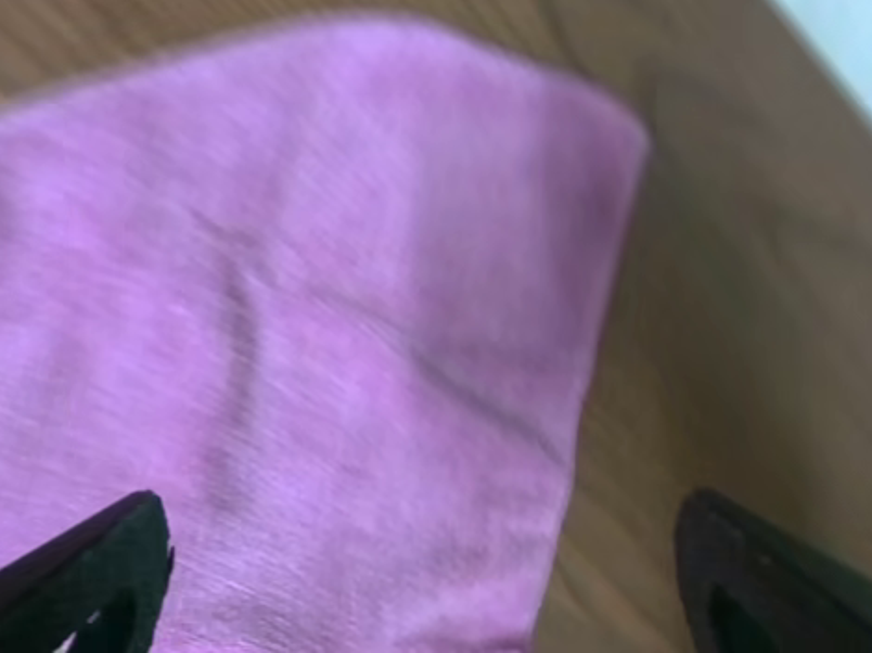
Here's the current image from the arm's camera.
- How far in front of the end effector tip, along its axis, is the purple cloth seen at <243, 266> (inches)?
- Around 6.8 inches to go.
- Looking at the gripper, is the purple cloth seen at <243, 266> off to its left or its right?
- Should be left.
